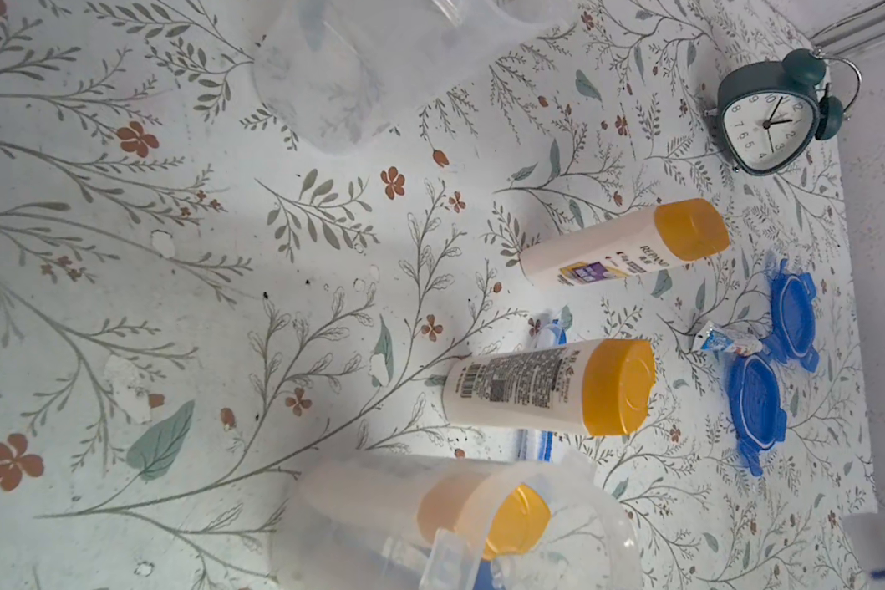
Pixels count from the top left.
| breadth of the yellow-orange cap at pixel (622, 373) | 0.030 m |
| distance from the toothpaste tube at pixel (711, 342) to the yellow-orange cap at pixel (622, 373) | 0.288 m |
| the yellow-orange cap at pixel (622, 373) depth | 0.229 m |
